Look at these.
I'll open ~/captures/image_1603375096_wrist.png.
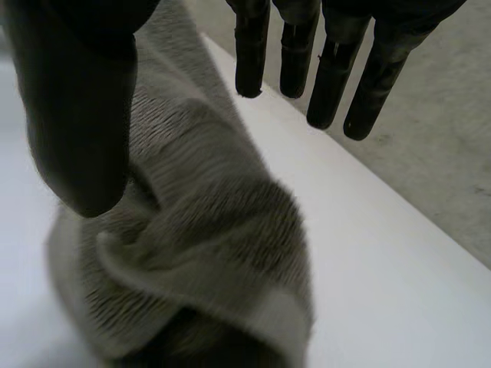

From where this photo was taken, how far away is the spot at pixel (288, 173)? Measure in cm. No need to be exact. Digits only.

51

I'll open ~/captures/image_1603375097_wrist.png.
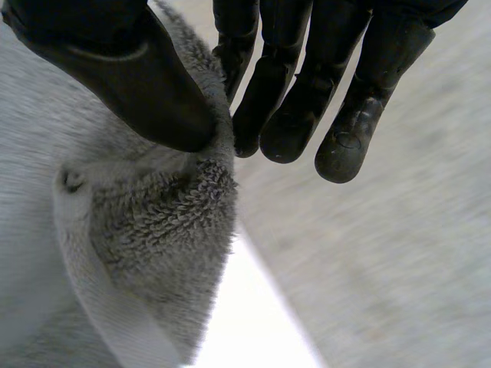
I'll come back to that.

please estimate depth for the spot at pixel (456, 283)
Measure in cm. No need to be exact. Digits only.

48

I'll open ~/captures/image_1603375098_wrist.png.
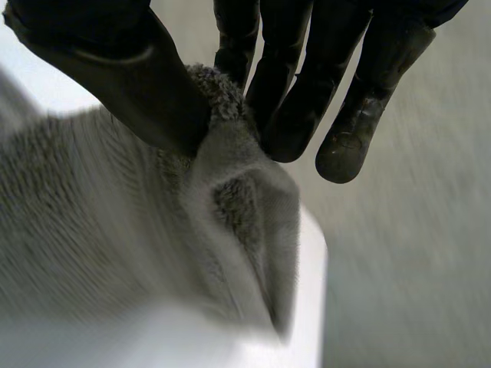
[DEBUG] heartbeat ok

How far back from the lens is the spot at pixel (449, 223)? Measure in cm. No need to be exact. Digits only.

57

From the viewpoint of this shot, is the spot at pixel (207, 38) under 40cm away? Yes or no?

no

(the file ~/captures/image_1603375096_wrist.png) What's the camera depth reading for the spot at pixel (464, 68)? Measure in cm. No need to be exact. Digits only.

56

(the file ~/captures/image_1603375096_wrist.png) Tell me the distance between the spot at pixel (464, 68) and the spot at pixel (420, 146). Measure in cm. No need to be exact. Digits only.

16

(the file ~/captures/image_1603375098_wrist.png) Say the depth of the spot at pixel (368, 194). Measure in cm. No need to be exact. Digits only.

60

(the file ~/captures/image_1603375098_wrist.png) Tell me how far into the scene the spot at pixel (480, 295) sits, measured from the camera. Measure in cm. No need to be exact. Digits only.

60

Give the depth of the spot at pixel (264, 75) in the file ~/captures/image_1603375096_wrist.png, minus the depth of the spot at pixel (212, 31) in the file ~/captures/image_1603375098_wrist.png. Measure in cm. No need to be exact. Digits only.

19

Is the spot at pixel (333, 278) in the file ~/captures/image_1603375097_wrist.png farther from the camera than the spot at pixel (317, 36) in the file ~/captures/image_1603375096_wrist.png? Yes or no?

no

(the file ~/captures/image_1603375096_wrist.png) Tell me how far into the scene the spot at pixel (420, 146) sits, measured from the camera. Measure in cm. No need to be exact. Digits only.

63

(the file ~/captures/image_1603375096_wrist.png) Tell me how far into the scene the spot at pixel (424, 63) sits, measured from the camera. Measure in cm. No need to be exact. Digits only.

59

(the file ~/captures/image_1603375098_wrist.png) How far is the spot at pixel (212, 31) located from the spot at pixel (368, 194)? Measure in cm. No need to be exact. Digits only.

45

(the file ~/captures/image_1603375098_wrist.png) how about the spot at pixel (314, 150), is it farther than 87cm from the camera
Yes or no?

no

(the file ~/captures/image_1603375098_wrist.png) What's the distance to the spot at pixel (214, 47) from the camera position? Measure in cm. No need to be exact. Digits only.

60

